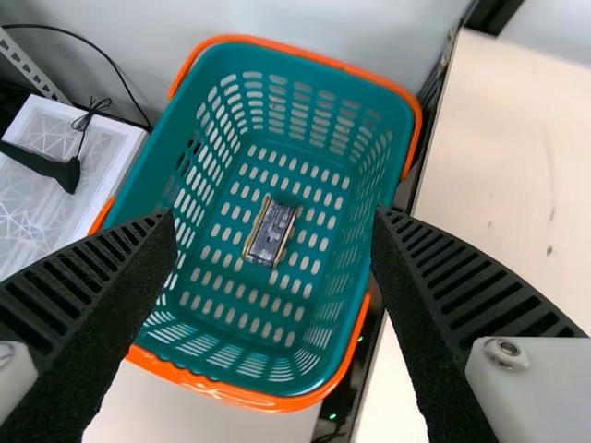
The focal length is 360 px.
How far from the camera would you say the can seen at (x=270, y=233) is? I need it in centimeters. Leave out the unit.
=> 50.3
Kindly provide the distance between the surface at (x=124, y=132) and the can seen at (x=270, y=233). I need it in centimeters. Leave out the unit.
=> 36.4
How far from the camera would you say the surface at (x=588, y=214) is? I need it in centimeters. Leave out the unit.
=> 34.3
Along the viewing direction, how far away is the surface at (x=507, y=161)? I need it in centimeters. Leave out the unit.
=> 35.6
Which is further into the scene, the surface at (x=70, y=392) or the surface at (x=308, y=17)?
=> surface at (x=308, y=17)
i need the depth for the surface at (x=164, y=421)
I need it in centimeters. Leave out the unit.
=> 43.2
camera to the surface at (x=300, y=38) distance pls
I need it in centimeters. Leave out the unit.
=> 55.2
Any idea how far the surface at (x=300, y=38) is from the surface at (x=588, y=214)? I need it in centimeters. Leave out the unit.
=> 43.9
